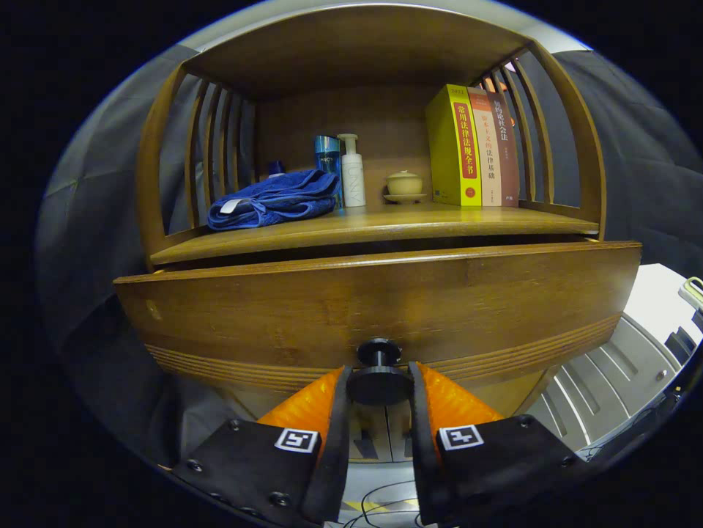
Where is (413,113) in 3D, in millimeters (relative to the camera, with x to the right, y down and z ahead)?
(138, -437, 474)

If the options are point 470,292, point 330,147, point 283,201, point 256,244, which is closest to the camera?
point 470,292

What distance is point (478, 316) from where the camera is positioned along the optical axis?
13.9 centimetres

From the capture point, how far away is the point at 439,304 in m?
0.138

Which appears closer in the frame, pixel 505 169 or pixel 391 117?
pixel 505 169

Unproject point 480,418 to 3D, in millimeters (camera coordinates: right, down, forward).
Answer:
(50, 72, 68)

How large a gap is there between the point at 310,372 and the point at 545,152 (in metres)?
0.453

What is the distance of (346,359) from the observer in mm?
155

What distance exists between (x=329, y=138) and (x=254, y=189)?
23.0 centimetres

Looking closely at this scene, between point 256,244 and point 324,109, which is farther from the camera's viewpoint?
point 324,109

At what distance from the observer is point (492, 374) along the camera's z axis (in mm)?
148

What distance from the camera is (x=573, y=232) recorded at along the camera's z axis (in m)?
0.178

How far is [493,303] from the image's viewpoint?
13.6 centimetres

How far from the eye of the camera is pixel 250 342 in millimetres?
160

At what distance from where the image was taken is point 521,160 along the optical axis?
336mm

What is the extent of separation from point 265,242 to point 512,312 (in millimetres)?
217

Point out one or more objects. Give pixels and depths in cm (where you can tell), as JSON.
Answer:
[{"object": "countertop", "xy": [374, 224]}, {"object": "small lidded cup", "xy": [403, 185], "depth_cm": 46.0}, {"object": "folded blue towel", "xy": [275, 199], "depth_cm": 30.5}, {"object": "dark round knob", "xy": [379, 374], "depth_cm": 11.0}, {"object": "white pump bottle", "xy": [351, 170], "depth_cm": 49.1}]

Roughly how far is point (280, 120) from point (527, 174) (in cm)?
61.4
